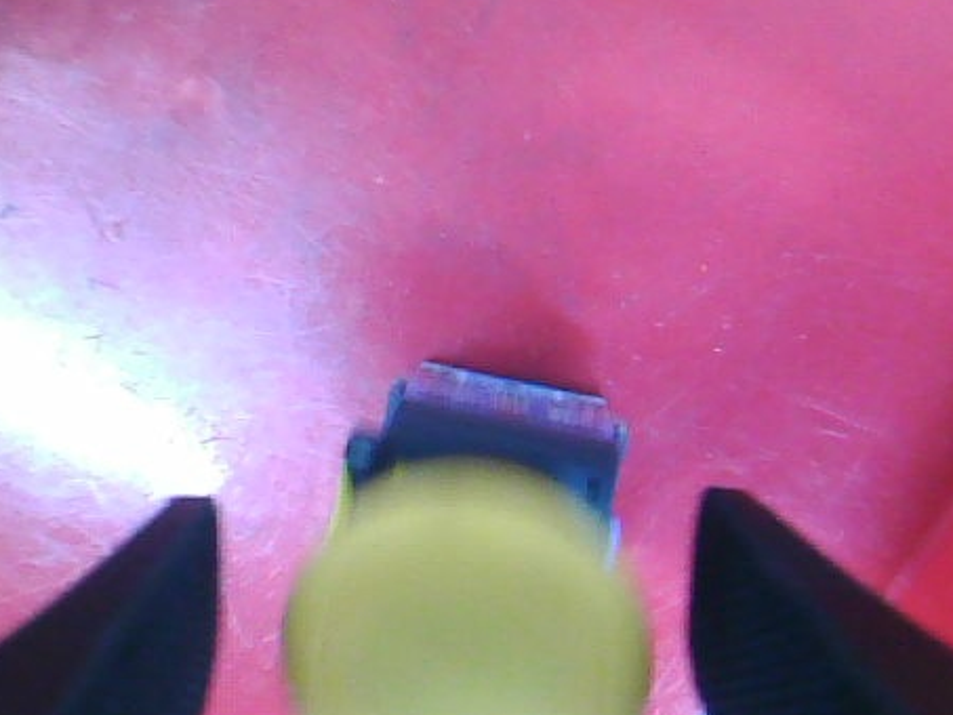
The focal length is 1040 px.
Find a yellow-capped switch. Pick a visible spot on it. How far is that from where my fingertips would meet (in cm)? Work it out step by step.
Where the fingertips would meet: pixel (456, 568), depth ≈ 12.0 cm
Yellow-capped switch: pixel (470, 638), depth ≈ 10.8 cm
Ahead = object depth - fingertip depth = 10.8 - 12.0 = -1.2 cm
Right of the fingertips ≈ 0.1 cm
Down from the fingertips ≈ 0.4 cm
Straight-line distance = sqrt(ahead^2 + right^2 + down^2) = sqrt((-1.2)^2 + 0.1^2 + 0.4^2) = 1.3 cm
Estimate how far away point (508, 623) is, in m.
0.108
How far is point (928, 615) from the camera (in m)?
0.177
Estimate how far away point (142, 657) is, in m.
0.093
